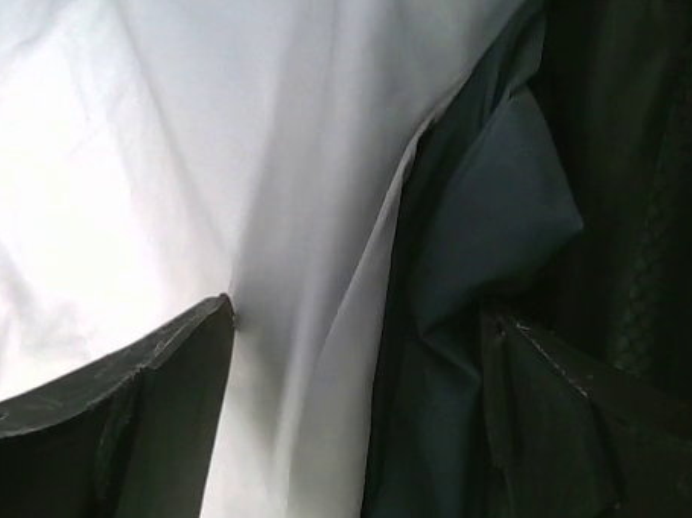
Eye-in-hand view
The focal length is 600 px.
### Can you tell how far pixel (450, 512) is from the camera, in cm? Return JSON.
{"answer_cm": 13.6}

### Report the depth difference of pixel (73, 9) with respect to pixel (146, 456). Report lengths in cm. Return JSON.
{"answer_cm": 10.0}

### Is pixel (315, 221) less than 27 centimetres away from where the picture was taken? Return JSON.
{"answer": true}

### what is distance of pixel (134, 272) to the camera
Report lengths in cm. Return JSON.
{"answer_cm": 19.6}

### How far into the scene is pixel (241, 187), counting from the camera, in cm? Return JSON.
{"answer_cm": 15.6}

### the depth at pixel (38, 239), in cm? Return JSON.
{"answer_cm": 21.8}

